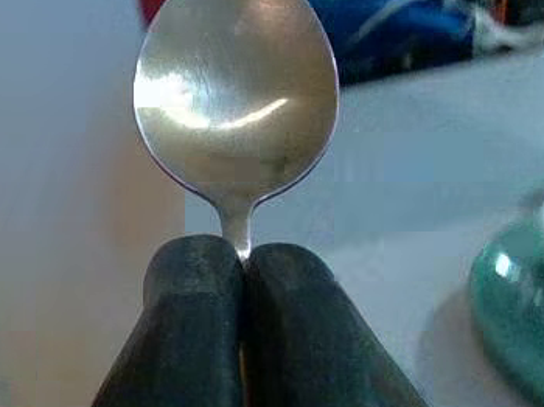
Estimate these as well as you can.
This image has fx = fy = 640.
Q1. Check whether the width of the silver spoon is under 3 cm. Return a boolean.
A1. false

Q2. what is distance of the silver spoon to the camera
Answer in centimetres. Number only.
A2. 13.1

